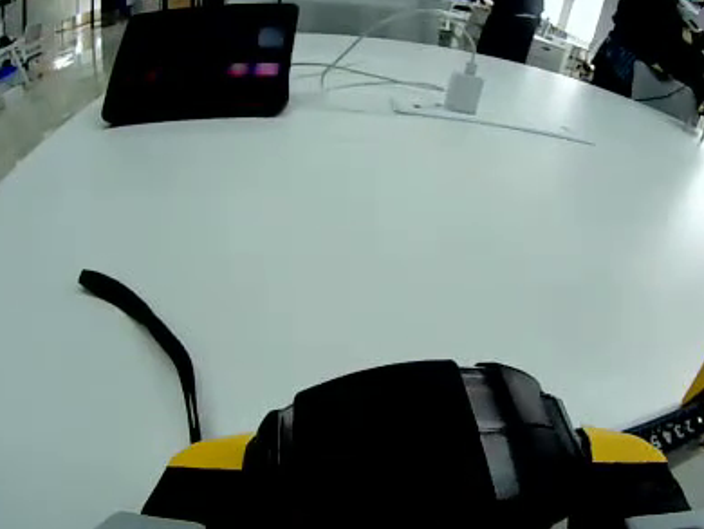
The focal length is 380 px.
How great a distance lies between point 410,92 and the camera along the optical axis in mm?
520

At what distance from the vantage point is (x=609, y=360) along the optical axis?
0.18 meters

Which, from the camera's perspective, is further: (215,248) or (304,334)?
(215,248)

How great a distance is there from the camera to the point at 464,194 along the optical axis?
309 millimetres

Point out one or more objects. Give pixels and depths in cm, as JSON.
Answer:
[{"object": "tape measure case", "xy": [401, 493], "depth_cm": 5.9}]

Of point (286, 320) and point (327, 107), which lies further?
point (327, 107)

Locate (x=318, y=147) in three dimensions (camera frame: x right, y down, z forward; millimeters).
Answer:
(-34, -110, 350)

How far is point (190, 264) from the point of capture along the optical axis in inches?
8.80

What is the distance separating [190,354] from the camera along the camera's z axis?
0.18m

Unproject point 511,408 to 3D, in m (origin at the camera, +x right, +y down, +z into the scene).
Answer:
(0.031, 0.030, 0.069)

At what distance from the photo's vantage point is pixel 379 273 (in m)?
0.23

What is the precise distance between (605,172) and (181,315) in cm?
48.2

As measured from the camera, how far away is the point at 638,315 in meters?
0.21

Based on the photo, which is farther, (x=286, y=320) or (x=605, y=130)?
(x=605, y=130)

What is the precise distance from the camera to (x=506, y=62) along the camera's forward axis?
0.94 metres

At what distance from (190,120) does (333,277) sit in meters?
0.30

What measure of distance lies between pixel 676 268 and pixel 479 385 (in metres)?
0.33

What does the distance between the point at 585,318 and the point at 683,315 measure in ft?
0.35
